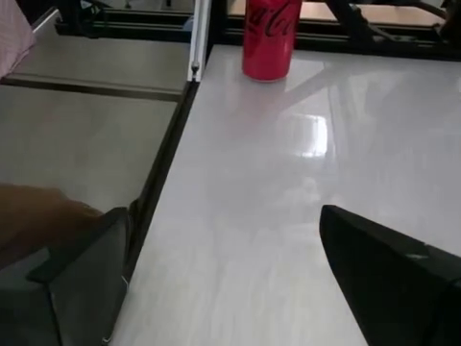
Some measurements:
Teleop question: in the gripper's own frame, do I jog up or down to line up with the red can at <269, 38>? The gripper should go up.
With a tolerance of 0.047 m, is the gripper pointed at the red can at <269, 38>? no
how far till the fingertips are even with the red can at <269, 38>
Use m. 0.316 m in the pointing direction.
